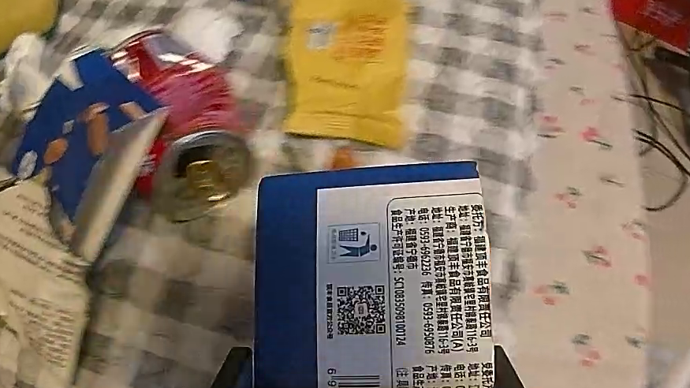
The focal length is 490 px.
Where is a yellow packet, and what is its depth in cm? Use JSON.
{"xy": [349, 20], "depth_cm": 24.0}
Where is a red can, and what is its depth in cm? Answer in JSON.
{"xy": [196, 166], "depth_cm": 18.5}
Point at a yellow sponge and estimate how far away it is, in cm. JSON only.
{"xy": [20, 1], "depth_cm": 22.9}
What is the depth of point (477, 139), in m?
0.23
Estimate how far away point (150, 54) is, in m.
0.19
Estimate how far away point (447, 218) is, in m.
0.11
